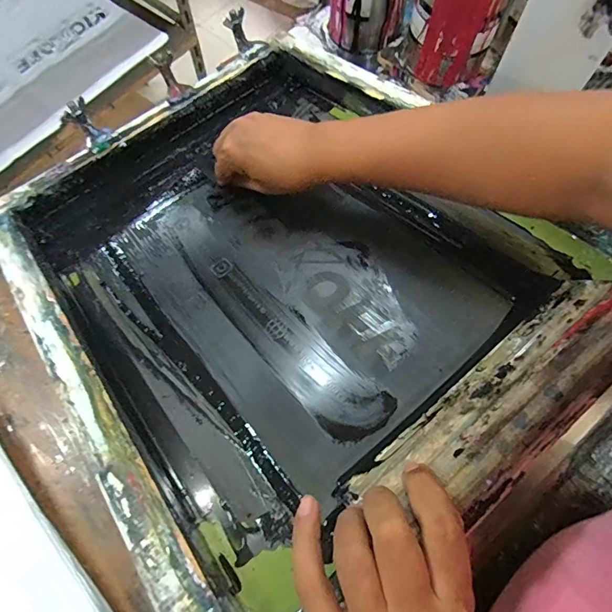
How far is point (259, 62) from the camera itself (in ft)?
1.79

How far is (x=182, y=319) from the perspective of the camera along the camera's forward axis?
0.40 metres

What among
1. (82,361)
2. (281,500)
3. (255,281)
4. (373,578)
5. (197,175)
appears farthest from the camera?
(197,175)

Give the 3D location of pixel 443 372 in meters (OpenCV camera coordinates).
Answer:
(0.110, 0.053, 0.327)

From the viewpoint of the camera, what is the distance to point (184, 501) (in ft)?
1.01

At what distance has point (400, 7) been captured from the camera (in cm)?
57.1

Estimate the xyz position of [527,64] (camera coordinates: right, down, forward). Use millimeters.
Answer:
(250, -273, 464)

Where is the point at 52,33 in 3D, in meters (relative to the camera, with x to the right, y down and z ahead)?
(-0.717, -0.770, 1.161)

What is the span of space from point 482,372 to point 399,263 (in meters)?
0.13

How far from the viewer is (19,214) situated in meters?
0.47

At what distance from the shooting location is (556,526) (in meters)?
0.38

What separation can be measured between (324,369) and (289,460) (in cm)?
7.7

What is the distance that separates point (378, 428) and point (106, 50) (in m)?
1.29

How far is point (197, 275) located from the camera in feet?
1.39

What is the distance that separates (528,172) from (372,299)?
15.6 cm

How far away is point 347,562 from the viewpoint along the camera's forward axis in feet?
0.65

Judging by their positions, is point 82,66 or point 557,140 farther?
point 82,66

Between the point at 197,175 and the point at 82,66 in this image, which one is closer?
the point at 197,175

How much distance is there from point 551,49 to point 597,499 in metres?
0.46

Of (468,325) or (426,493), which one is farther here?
(468,325)

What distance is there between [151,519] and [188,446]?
2.62 inches

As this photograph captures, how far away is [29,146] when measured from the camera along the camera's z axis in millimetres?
1049

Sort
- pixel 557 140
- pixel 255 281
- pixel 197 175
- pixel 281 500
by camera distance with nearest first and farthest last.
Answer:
pixel 557 140 → pixel 281 500 → pixel 255 281 → pixel 197 175
